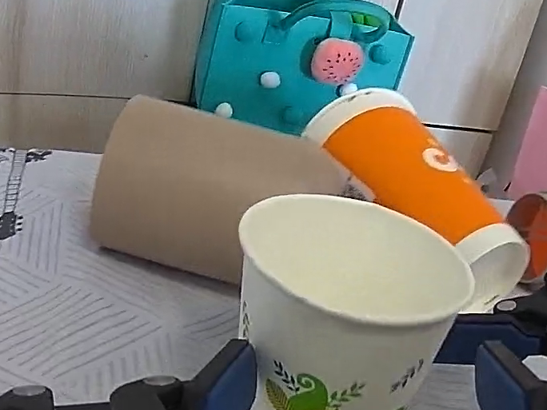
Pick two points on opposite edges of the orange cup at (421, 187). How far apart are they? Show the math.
Physical size ~ 15.1 cm
Edges: (337, 98), (514, 286)
Apparent size = sqrt((514 - 337)**2 + (286 - 98)**2) = 258 px
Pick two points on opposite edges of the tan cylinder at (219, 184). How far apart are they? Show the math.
Physical size ~ 7.1 cm
Edges: (196, 272), (237, 122)
Apparent size = sqrt((237 - 196)**2 + (272 - 122)**2) = 156 px
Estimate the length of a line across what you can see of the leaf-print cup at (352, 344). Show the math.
Physical size ~ 4.8 cm
Edges: (250, 342), (440, 346)
Apparent size = sqrt((440 - 250)**2 + (346 - 342)**2) = 190 px
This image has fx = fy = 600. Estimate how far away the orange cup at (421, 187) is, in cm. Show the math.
Distance = focal length * physical size / apparent size = 600 * 15.1 / 258 = 35.1 cm
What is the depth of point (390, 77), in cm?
88.4
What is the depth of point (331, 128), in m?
0.346
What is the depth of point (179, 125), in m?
0.254
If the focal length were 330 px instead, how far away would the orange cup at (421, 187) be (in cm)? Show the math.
Distance = focal length * physical size / apparent size = 330 * 15.1 / 258 = 19.3 cm
